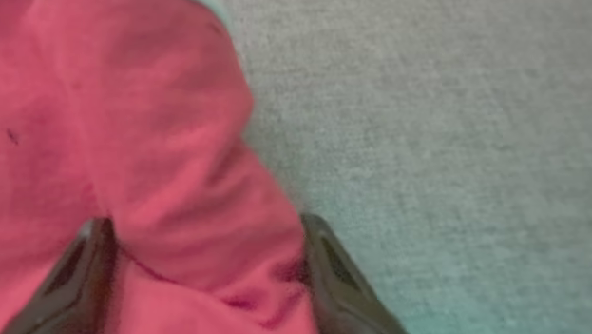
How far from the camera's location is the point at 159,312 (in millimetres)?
84

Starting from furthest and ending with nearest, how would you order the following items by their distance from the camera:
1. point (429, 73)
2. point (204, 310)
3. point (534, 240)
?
1. point (429, 73)
2. point (534, 240)
3. point (204, 310)

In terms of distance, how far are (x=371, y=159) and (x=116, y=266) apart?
0.205 ft

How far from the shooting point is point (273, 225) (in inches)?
3.64

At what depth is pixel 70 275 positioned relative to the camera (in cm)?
8.3

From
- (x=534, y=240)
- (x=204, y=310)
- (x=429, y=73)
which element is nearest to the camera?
(x=204, y=310)

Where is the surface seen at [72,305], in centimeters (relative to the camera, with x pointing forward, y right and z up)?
(7.5, -3.9, -2.4)

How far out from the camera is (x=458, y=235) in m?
0.10

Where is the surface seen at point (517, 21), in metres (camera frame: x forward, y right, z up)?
(0.146, 0.060, 0.040)

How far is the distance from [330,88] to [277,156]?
1.01 inches

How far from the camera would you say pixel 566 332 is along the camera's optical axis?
0.314ft

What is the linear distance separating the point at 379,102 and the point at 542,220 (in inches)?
1.72

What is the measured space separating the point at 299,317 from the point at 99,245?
42mm

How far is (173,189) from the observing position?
8.5 centimetres

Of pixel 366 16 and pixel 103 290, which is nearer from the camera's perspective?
pixel 103 290

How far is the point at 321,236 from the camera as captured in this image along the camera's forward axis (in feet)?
0.32

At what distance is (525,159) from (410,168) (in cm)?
2.6

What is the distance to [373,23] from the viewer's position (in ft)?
0.47

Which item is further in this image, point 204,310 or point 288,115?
point 288,115

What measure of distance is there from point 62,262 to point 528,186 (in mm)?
100

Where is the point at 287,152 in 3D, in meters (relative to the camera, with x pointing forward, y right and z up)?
(0.113, -0.002, 0.003)

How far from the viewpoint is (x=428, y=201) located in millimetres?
109

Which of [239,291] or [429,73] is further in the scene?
[429,73]
